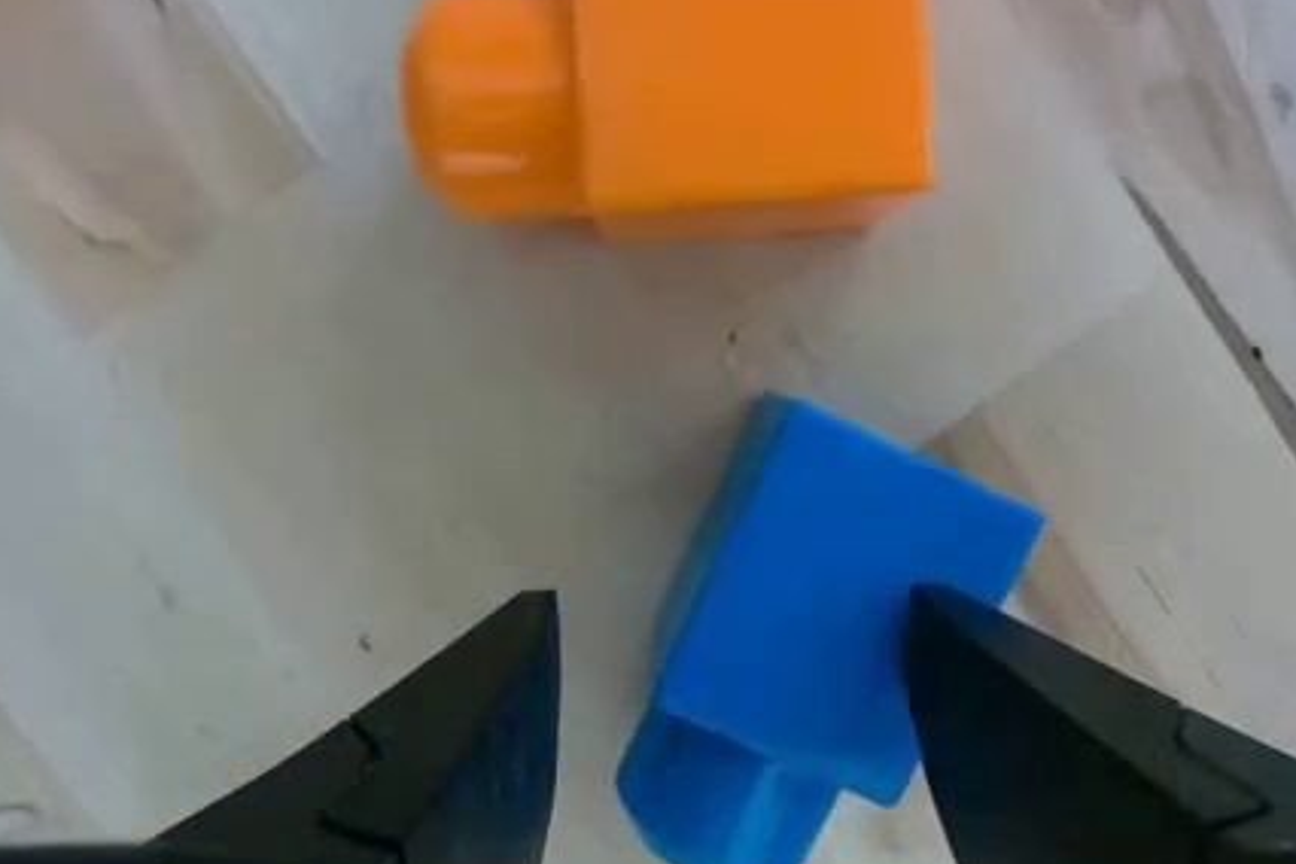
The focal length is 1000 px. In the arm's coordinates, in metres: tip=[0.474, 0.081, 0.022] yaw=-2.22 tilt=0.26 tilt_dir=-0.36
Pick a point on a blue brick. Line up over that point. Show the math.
Blue brick: pixel (819, 649)
Going straight down, the gripper lands at: (759, 640)
Error right in the picture ≈ 0.007 m
Error up in the picture ≈ -0.001 m
Picture right, in the arm's axes = (cos(yaw), sin(yaw)) = (cos(-2.22), sin(-2.22)) = (-0.605, -0.797)
Picture up, in the arm's axes = (-sin(yaw), cos(yaw)) = (0.797, -0.605)
Move = error right × picture right + error up × picture up = 0.007 × (-0.605, -0.797) + (-0.001) × (0.797, -0.605) = (-0.005, -0.005) m
Goal = tip + move = (0.474, 0.081) + (-0.005, -0.005) = (0.469, 0.076) m
Distance to move = √((-0.005)² + (-0.005)²) = 0.007 m
Already lined up (within 0.02 m)? 0.007 < 0.02, so yes
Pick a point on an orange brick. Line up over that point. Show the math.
Orange brick: pixel (713, 71)
Going straight down, the gripper lands at: (759, 640)
Error right in the picture ≈ -0.006 m
Error up in the picture ≈ 0.061 m
Picture right, in the arm's axes = (cos(yaw), sin(yaw)) = (cos(-2.22), sin(-2.22)) = (-0.605, -0.797)
Picture up, in the arm's axes = (-sin(yaw), cos(yaw)) = (0.797, -0.605)
Move = error right × picture right + error up × picture up = -0.006 × (-0.605, -0.797) + 0.061 × (0.797, -0.605) = (0.052, -0.032) m
Goal = tip + move = (0.474, 0.081) + (0.052, -0.032) = (0.526, 0.049) m
Distance to move = √(0.052² + (-0.032)²) = 0.061 m
Already lined up (within 0.02 m)? 0.061 ≥ 0.02, so no
